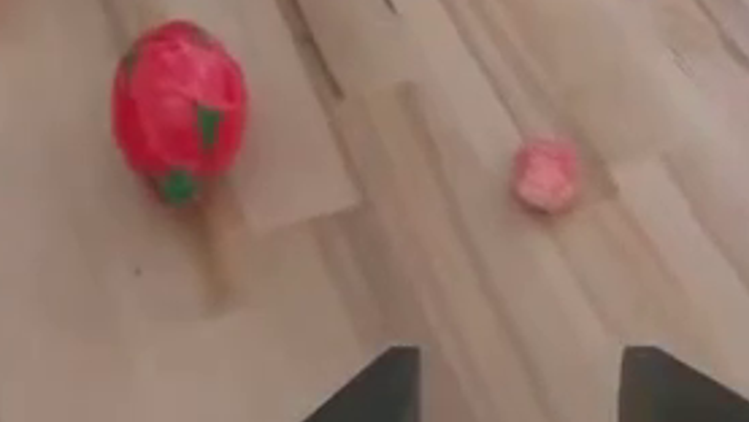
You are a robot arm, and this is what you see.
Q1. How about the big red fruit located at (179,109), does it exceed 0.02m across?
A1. Yes

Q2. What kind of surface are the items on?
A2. Light wood with a plank pattern

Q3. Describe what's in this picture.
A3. A blurry wrist-camera view of a rounded red object with green patches and a smaller pink lump on a light wood surface, with two dark gripper fingertips at the bottom edge.

